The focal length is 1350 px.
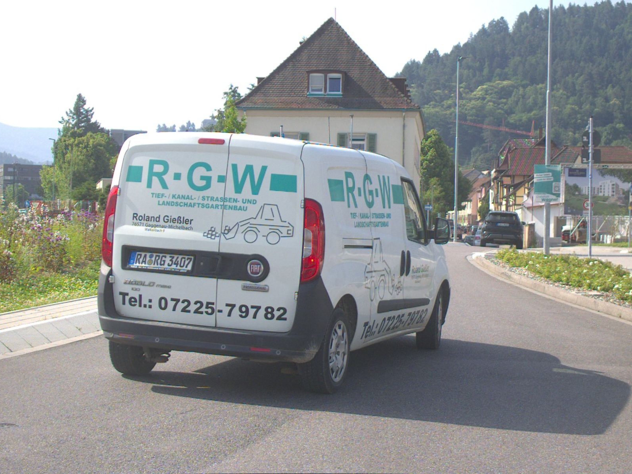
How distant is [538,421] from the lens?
9155 mm

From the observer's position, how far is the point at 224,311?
9.15 meters

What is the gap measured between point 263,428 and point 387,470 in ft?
4.72

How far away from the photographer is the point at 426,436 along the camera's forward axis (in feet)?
28.0

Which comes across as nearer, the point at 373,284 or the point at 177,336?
the point at 177,336

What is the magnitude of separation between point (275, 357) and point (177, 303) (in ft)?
2.65

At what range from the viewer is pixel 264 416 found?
29.4ft

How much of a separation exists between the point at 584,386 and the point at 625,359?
6.82 feet

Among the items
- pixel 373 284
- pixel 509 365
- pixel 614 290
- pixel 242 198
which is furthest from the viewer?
pixel 614 290

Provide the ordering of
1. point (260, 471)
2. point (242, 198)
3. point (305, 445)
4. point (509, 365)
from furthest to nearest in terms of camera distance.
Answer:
point (509, 365) → point (242, 198) → point (305, 445) → point (260, 471)

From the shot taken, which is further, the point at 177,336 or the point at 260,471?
the point at 177,336

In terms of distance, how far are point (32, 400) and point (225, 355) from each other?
4.65 ft

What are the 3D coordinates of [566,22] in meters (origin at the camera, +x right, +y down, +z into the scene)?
(5.58, -4.75, 30.27)

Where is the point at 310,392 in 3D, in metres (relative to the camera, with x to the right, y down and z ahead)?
(-0.04, 1.06, 9.32)

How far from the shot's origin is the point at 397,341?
1117 cm

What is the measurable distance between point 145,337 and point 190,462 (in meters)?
1.87

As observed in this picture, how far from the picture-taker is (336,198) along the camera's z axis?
942 centimetres

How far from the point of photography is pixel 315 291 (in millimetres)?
9016

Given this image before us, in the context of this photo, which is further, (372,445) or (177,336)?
(177,336)

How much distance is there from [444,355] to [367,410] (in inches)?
129

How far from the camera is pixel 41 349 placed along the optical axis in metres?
11.6

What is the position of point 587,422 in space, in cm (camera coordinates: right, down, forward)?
(182, 124, 914)

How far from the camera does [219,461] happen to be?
7620 millimetres
